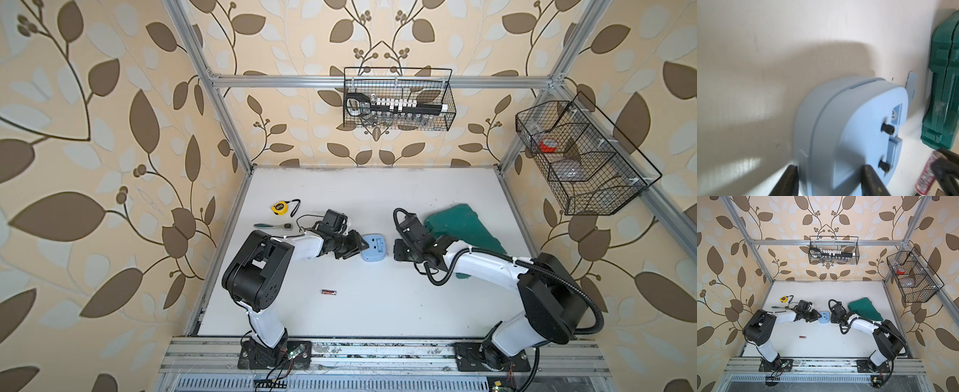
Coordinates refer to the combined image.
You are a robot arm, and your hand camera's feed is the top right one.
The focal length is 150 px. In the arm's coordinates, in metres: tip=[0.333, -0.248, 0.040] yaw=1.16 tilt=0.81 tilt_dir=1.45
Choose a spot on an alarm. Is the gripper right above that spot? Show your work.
Alarm: at (836, 120)
Spot straight below the gripper: (830, 173)
Gap right in the picture ≈ -0.002 m
Gap up in the picture ≈ 0.037 m
Picture right, in the arm's axes = (cos(yaw), sin(yaw)) = (cos(1.16), sin(1.16)) = (0.399, 0.917)
Picture up, in the arm's axes = (-sin(yaw), cos(yaw)) = (-0.917, 0.399)
Move = gap right * picture right + gap up * picture up = -0.002 * (0.399, 0.917) + 0.037 * (-0.917, 0.399) = (-0.035, 0.013) m
New position = tip + move = (0.333, -0.248) + (-0.035, 0.013) = (0.298, -0.235) m
Distance to move = sqrt((-0.035)^2 + 0.013^2) = 0.037 m
Lined up (within 0.02 m)? 0.037 >= 0.02, so no
